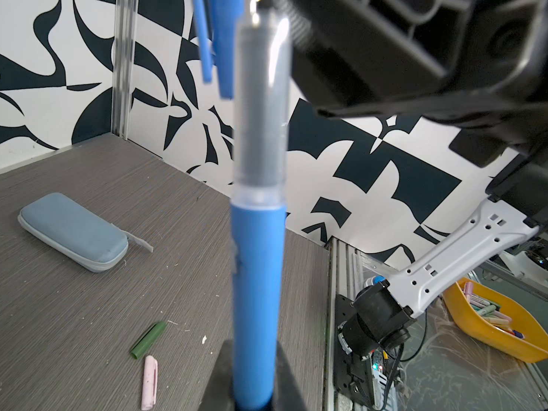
A gripper closing on the pale blue case needs an opening of about 0.081 m.
Tip to tip, the pale blue case measures about 0.178 m.
Measured from the camera, the yellow tray is 0.650 m away.
